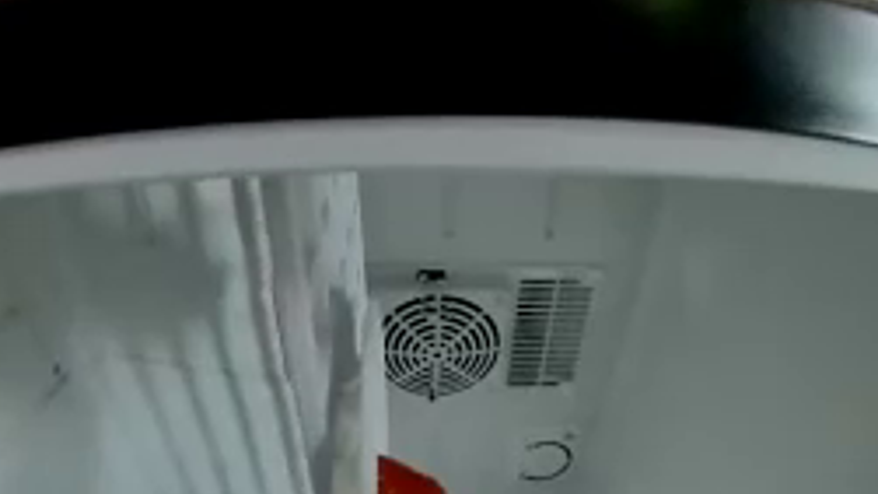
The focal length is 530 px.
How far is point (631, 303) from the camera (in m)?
0.314
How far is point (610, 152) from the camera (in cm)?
6.3
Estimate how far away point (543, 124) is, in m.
0.061
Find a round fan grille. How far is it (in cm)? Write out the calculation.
Location: (449, 352)
Edge pixels: (388, 350), (503, 340)
Apparent size = √((503 - 388)² + (350 - 340)²) = 115 px
Real size ≈ 7.2 cm
Depth = focal length × real size / apparent size = 530 × 7.2 / 115 = 33.2 cm
